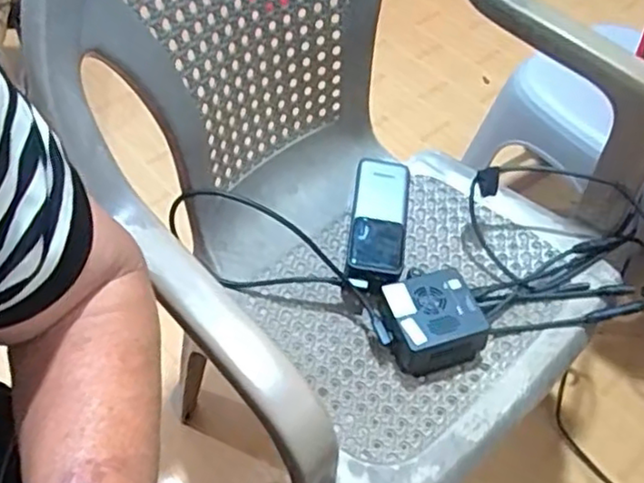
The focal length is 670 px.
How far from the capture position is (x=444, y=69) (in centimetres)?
136.0

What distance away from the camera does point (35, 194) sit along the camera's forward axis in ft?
0.882

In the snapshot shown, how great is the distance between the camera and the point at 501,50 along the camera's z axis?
1.388 metres

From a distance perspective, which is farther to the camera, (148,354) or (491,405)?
(491,405)

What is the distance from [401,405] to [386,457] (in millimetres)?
54

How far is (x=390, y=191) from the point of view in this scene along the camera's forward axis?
665mm

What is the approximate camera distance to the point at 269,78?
0.619 metres

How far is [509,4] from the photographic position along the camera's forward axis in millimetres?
611

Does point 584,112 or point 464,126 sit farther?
point 464,126

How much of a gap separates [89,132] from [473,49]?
44.54 inches

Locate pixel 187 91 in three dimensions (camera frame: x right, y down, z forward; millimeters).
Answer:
(-107, -120, 536)

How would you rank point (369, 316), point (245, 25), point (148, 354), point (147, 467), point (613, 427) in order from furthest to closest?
1. point (613, 427)
2. point (369, 316)
3. point (245, 25)
4. point (148, 354)
5. point (147, 467)

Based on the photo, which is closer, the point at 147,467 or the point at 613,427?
the point at 147,467

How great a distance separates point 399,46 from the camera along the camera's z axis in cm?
140.6

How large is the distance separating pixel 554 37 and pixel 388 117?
649mm

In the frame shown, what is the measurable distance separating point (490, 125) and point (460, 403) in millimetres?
464

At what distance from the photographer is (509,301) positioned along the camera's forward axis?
25.72 inches

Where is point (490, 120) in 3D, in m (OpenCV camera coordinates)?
(0.229, -0.166, 0.915)

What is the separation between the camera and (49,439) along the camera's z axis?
286mm

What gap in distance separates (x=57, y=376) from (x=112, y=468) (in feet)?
0.178

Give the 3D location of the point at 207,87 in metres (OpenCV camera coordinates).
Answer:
(-0.096, -0.129, 0.560)

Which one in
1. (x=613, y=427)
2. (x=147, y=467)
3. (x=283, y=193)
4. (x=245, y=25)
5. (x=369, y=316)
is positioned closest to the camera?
(x=147, y=467)

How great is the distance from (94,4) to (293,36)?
22.2 cm
